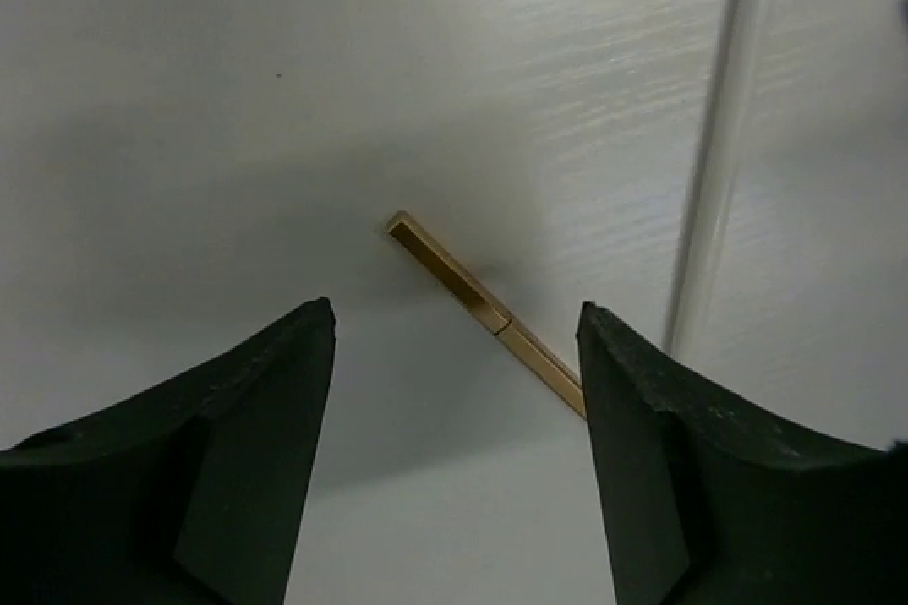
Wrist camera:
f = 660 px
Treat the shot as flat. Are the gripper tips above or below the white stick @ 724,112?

below

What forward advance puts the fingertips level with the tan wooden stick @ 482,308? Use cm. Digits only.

1.3

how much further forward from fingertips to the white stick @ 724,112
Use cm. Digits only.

4.3

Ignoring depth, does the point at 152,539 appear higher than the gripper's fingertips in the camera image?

no

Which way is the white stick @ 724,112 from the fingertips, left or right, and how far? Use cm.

right: 6.5

